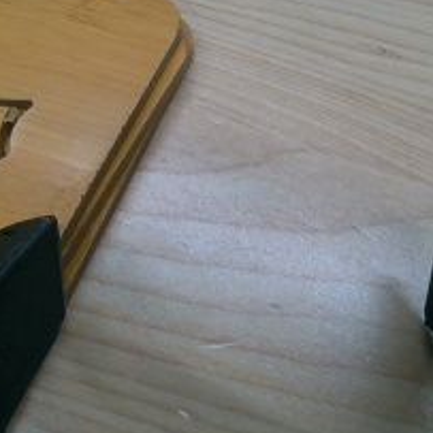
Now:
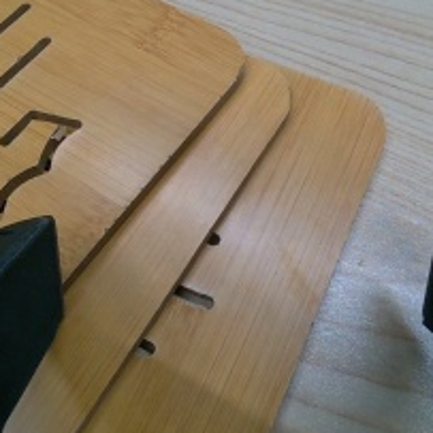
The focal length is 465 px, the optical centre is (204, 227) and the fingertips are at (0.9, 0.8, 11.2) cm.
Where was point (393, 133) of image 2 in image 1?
[204, 47]
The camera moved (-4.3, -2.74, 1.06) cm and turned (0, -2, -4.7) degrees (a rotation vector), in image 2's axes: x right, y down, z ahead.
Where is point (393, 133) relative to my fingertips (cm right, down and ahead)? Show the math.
Same point in image 1: (204, 47)
Lens distortion: small
With the camera's turn undone = (204, 47) rotated by (0, 2, 4.7) degrees = (235, 48)
Disparity in x = 235 - 393 = -158 px
Pixels from centre = 235 - 204 = 31 px
Depth = (focal length · move right - pixels from centre · move ahead) / disparity = (465 · (-4.3) - 31 · 1.06) / (-158) = (-1999.5 - 32.86) / (-158) = -2032.36 / (-158) = 12.9 cm
Right of the camera = (x - centre x) · depth / focal length = (393 - 204) · 12.9 / 465 = 5.2 cm
Down from the camera = (y - centre y) · depth / focal length = (133 - 227) · 12.9 / 465 = -2.6 cm
Offset = (right, down, depth) - fingertips = (5.2, -2.6, 12.9) - (0.9, 0.8, 11.2) = (4.3, -3.4, 1.7) cm
Would the fingertips close on that exact spot? no
